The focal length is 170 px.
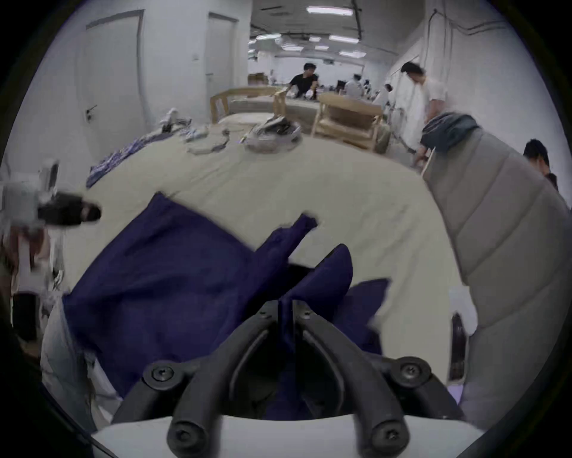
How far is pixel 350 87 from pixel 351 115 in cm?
332.1

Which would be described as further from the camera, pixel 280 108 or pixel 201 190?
pixel 280 108

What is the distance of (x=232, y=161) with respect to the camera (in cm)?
53.7

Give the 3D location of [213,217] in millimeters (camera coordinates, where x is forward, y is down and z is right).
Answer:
(355, -28, -162)

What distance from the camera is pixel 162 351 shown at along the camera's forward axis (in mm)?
148

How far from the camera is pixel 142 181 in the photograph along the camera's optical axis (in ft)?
1.49

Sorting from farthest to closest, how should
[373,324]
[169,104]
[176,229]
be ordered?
[169,104]
[176,229]
[373,324]

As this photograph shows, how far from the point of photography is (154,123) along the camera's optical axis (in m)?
1.52

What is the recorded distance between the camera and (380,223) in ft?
1.24

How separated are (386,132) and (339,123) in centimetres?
57.8

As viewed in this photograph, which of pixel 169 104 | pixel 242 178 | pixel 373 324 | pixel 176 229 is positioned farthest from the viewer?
pixel 169 104

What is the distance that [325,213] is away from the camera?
0.39m

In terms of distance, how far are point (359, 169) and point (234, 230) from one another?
501 mm

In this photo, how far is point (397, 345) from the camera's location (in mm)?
193

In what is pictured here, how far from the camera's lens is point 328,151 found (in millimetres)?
655

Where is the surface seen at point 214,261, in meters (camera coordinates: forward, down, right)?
(0.258, 0.052, -0.116)

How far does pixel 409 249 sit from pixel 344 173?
1.063ft

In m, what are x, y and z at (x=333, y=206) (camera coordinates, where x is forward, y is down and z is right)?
(0.406, -0.057, 0.118)

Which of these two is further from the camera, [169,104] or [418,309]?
[169,104]

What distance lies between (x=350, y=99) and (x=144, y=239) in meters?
1.41

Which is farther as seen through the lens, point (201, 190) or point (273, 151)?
point (273, 151)

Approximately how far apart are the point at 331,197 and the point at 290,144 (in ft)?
1.27

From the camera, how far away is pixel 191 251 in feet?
0.86
